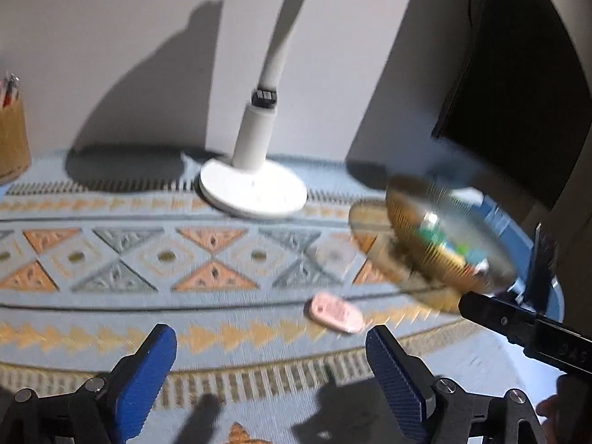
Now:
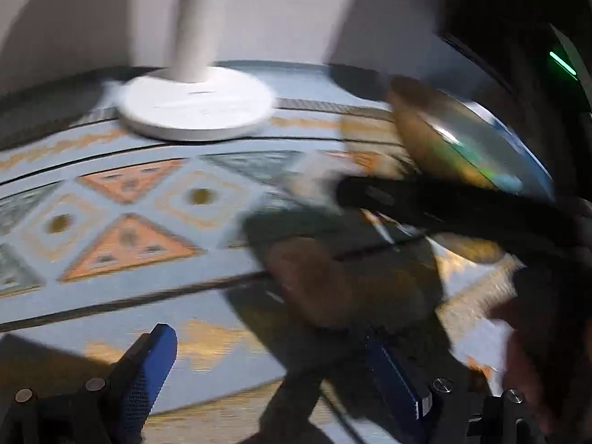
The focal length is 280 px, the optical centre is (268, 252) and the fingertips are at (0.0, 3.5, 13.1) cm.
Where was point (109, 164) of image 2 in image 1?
[196, 225]
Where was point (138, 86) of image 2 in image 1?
[212, 169]
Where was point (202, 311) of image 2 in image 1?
[260, 319]
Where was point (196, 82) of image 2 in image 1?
[252, 173]
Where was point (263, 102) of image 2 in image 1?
[299, 195]
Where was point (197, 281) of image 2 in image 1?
[257, 303]
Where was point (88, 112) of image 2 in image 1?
[174, 180]
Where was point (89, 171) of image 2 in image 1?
[182, 226]
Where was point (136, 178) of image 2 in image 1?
[215, 237]
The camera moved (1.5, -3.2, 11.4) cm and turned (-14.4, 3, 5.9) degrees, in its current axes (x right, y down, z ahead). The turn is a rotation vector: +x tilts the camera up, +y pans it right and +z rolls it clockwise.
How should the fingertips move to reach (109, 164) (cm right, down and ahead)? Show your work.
Match in image 1: (196, 225)
Lens distortion: too large to triangulate
Depth ≈ 17.9 cm
Right of the camera ≈ -12.0 cm
Down from the camera ≈ -6.7 cm
Offset = (right, down, depth) − fingertips = (-12.0, -6.7, 17.9) − (0.0, 3.5, 13.1) = (-12.0, -10.2, 4.8) cm
Is that point where the fingertips would close? no
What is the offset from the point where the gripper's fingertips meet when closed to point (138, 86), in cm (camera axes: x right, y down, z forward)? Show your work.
Match in image 1: (212, 169)
Lens distortion: too large to triangulate
Depth ≈ 22.2 cm
Right of the camera ≈ -13.0 cm
Down from the camera ≈ -16.6 cm
Offset = (right, down, depth) − fingertips = (-13.0, -16.6, 22.2) − (0.0, 3.5, 13.1) = (-13.0, -20.1, 9.1) cm
Is that point where the fingertips would close? no
